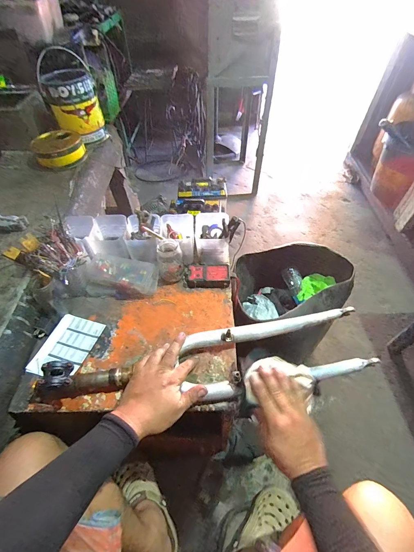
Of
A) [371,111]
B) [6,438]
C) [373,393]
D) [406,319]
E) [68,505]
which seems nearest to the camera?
[68,505]

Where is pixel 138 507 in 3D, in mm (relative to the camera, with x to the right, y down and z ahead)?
(-175, 592, 711)

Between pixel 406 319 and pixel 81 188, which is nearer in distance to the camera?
pixel 81 188

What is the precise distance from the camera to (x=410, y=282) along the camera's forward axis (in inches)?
51.26

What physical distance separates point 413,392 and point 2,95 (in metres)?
1.84

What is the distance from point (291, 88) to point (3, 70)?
1.88 metres

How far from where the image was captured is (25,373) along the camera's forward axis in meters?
0.57

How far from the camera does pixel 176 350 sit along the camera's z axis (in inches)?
21.11

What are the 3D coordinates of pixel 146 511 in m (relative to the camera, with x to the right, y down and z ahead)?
(-0.152, 0.594, 0.701)

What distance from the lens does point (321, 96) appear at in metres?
2.11

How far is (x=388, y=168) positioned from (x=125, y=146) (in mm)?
1600

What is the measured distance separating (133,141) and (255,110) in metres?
0.94

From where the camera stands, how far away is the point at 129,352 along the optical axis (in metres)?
0.60

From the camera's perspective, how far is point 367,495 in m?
0.46

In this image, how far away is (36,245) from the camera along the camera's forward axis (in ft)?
1.98

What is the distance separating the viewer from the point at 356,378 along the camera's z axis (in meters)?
1.05

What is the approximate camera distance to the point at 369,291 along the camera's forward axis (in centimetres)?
129.7

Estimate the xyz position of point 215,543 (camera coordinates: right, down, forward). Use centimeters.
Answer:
(2.3, 70.8, 73.6)

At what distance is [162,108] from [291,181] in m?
1.01

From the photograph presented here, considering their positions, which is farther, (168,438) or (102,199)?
(102,199)

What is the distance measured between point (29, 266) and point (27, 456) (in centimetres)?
39.0

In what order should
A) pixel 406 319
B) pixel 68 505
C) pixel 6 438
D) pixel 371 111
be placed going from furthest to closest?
pixel 371 111
pixel 406 319
pixel 6 438
pixel 68 505

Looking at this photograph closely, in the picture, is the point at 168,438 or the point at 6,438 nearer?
the point at 6,438
